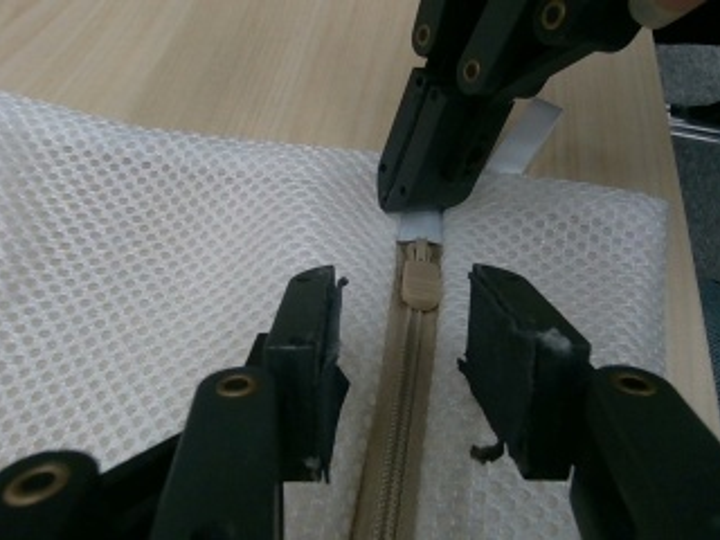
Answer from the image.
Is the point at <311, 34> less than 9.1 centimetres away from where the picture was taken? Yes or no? no
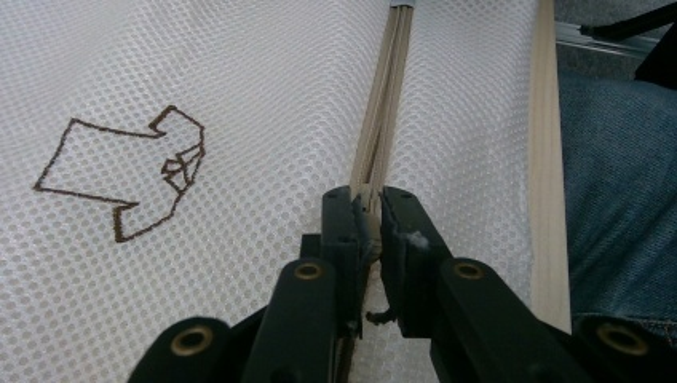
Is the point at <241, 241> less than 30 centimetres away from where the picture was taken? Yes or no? yes
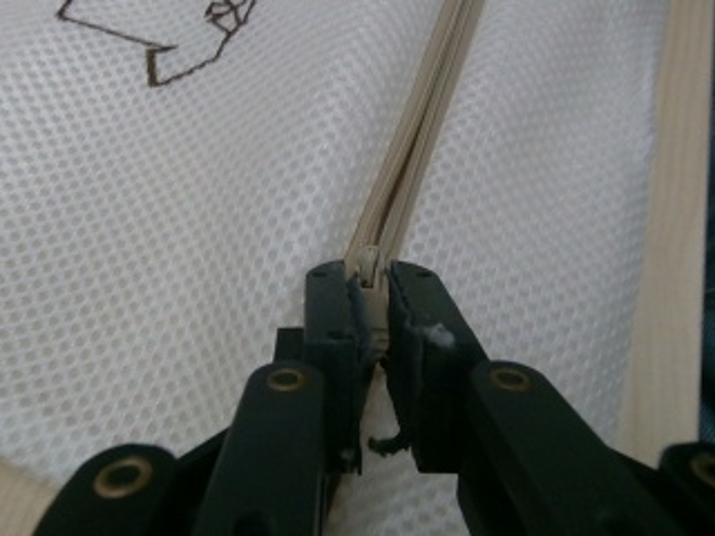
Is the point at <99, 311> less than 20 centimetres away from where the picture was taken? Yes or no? yes
